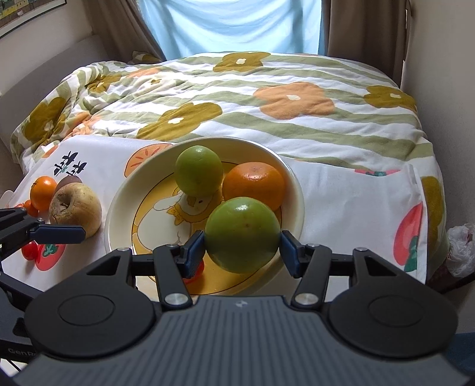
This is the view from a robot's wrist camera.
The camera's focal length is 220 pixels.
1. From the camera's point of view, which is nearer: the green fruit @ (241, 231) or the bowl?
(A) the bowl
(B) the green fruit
(B)
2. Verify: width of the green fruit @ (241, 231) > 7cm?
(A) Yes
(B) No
(B)
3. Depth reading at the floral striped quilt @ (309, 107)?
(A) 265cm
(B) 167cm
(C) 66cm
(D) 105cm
(C)
